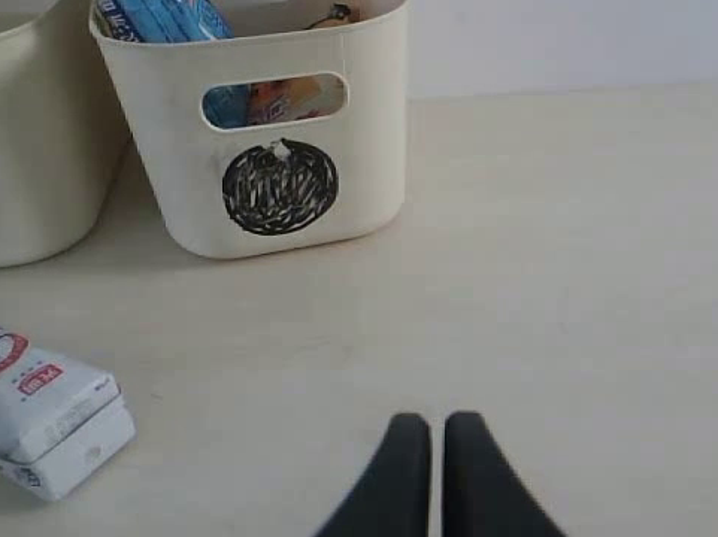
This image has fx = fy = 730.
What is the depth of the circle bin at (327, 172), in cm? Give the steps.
Actual span ~ 15.7 cm
Edges: (121, 99), (405, 99)
Span in pixels = 405 - 121 = 284 px
Depth = focal length * actual span / span in pixels = 730 * 15.7 / 284 = 40.4 cm
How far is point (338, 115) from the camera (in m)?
0.421
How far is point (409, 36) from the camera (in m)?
0.632
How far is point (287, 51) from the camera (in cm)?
38.6
